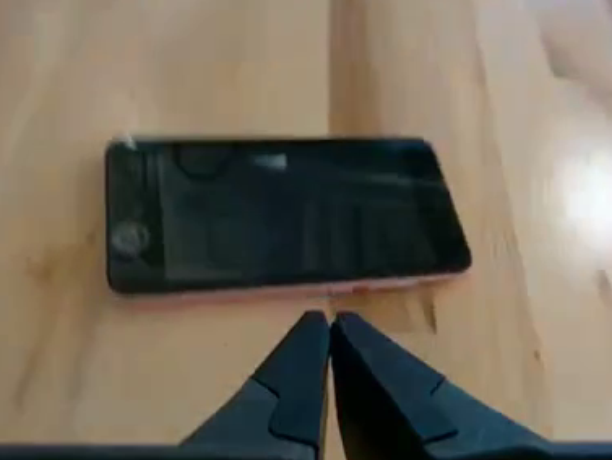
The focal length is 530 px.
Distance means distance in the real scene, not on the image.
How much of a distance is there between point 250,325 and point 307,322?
0.361 feet

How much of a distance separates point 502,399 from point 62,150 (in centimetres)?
21.2

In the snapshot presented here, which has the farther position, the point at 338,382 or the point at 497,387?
the point at 497,387

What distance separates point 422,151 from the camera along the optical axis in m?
0.258

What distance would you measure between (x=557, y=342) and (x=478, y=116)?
0.129 m

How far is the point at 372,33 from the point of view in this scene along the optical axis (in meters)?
0.310

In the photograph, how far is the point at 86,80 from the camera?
24.6cm

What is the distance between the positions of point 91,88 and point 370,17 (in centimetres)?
16.7

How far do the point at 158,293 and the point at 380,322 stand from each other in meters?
0.091

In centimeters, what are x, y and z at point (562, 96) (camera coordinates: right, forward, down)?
(15.3, 32.1, -7.9)

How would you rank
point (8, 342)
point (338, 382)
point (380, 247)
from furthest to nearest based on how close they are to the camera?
point (380, 247)
point (8, 342)
point (338, 382)

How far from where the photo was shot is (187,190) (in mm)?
218

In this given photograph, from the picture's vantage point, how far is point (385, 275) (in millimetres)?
220

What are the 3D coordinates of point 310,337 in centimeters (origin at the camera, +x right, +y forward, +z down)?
(0.1, 9.0, 1.8)

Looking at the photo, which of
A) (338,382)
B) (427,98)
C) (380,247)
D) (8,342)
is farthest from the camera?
(427,98)

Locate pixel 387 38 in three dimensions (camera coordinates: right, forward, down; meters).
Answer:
(0.047, 0.310, -0.111)

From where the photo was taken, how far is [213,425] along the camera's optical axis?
0.203 ft

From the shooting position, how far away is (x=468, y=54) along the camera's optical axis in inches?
12.62

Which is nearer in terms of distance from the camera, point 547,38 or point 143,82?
point 143,82

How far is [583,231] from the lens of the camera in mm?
270

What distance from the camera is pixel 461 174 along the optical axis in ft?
0.887

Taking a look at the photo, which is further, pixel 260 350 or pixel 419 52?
pixel 419 52

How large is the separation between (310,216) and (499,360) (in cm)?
10.0
